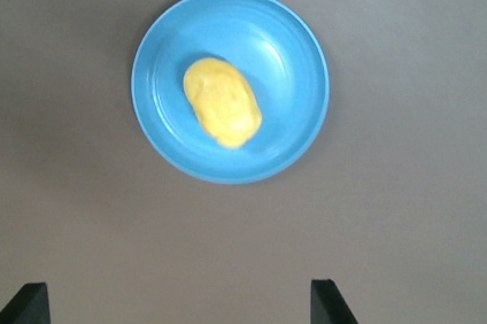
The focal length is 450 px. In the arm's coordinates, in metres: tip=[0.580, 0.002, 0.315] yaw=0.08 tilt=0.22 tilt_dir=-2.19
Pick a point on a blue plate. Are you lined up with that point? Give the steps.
Blue plate: pixel (238, 27)
Spot straight below the gripper: (234, 112)
Gap right in the picture ≈ 0.000 m
Gap up in the picture ≈ 0.076 m
Picture right, in the arm's axes = (cos(yaw), sin(yaw)) = (cos(0.08), sin(0.08)) = (0.997, 0.080)
Picture up, in the arm's axes = (-sin(yaw), cos(yaw)) = (-0.080, 0.997)
Move = gap right * picture right + gap up * picture up = 0.000 * (0.997, 0.080) + 0.076 * (-0.080, 0.997) = (-0.006, 0.076) m
Goal = tip + move = (0.580, 0.002) + (-0.006, 0.076) = (0.574, 0.078) m
Length of the move = sqrt((-0.006)^2 + 0.076^2) = 0.076 m
Lined up (within 0.02 m)? 0.076 >= 0.02, so no
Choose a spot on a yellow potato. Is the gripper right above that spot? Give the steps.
Yellow potato: pixel (218, 91)
Spot straight below the gripper: (234, 112)
Gap right in the picture ≈ -0.015 m
Gap up in the picture ≈ 0.019 m
Picture right, in the arm's axes = (cos(yaw), sin(yaw)) = (cos(0.08), sin(0.08)) = (0.997, 0.080)
Picture up, in the arm's axes = (-sin(yaw), cos(yaw)) = (-0.080, 0.997)
Move = gap right * picture right + gap up * picture up = -0.015 * (0.997, 0.080) + 0.019 * (-0.080, 0.997) = (-0.016, 0.018) m
Goal = tip + move = (0.580, 0.002) + (-0.016, 0.018) = (0.564, 0.020) m
Length of the move = sqrt((-0.016)^2 + 0.018^2) = 0.024 m
Lined up (within 0.02 m)? 0.024 >= 0.02, so no
